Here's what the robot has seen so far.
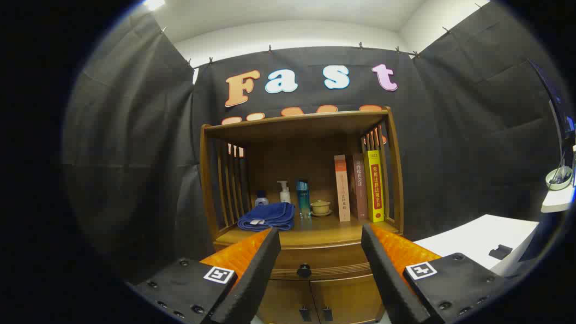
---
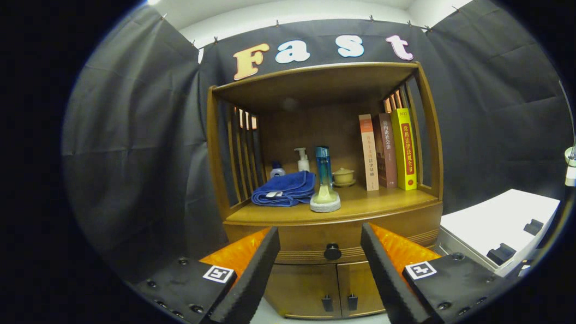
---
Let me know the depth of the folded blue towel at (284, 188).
Around 21.2 in.

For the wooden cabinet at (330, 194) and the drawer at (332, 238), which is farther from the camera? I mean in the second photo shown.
The wooden cabinet lies farther out.

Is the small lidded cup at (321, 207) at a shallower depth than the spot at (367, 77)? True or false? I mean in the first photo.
True.

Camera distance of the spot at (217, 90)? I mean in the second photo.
I'd say 17.6 in.

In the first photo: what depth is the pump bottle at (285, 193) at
31.1 in, roughly.

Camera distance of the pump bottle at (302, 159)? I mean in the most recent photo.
About 28.2 in.

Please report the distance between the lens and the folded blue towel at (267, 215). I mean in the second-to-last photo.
The folded blue towel at (267, 215) sits about 24.0 in away.

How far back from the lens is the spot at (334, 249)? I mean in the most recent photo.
The camera is 13.1 in from the spot at (334, 249).

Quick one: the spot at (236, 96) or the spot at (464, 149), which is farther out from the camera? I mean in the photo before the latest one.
The spot at (236, 96) is further away.

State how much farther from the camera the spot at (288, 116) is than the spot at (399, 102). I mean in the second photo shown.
It's 10.1 in deeper.

